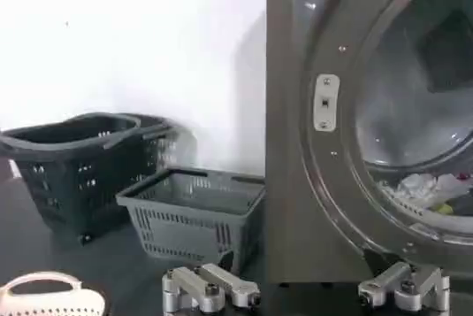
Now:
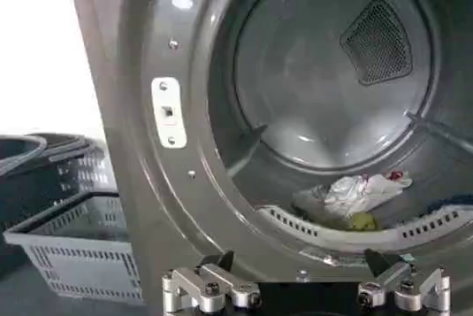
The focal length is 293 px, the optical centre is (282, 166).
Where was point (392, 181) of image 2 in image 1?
[460, 181]
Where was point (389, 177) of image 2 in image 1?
[458, 177]
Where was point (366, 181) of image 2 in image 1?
[436, 178]
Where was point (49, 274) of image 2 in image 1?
[145, 235]
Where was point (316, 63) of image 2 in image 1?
[389, 68]
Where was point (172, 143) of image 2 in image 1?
[323, 128]
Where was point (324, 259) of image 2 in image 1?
[430, 234]
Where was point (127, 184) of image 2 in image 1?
[281, 158]
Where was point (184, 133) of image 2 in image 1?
[335, 120]
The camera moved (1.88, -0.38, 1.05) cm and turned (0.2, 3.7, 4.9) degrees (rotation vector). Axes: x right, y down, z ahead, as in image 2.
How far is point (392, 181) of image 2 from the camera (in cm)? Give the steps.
Match in image 1: (460, 181)
Lens distortion: small
Without the rotation = (460, 181) rotated by (-0.2, -3.7, -4.9) degrees = (436, 168)
Parallax in x = 436 - 392 = 44 px
Pixels from centre = 436 - 282 = 154 px
Depth = (focal length · move right - pixels from centre · move ahead) / parallax = (293 · 1.88 - 154 · 1.05) / 44 = (550.84 - 161.7) / 44 = 389.14 / 44 = 8.8 cm
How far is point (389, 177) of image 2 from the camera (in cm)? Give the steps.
Match in image 1: (458, 177)
Lens distortion: small
Without the rotation = (458, 177) rotated by (-0.2, -3.7, -4.9) degrees = (434, 164)
Parallax in x = 434 - 389 = 45 px
Pixels from centre = 434 - 282 = 152 px
Depth = (focal length · move right - pixels from centre · move ahead) / parallax = (293 · 1.88 - 152 · 1.05) / 45 = (550.84 - 159.6) / 45 = 391.24 / 45 = 8.7 cm
